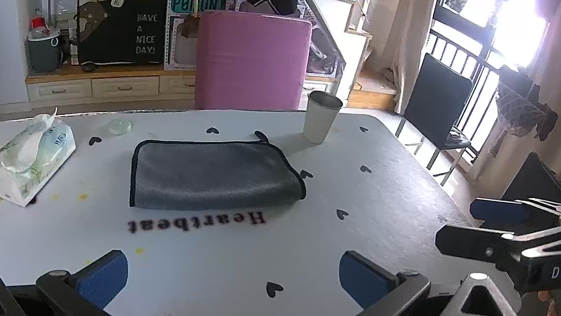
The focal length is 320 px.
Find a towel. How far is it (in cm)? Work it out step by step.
Position in the image: (213, 175)
Edge pixels: (130, 179), (293, 168)
Apparent span = sqrt((293 - 130)**2 + (179 - 168)**2) = 163 px
Real span ~ 30.1 cm
Distance = focal length * real span / apparent span = 320 * 30.1 / 163 = 59.1 cm
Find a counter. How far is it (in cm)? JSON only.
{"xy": [191, 272], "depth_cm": 43.3}
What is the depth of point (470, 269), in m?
0.487
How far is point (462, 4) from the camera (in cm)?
148.7
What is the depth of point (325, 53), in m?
2.355
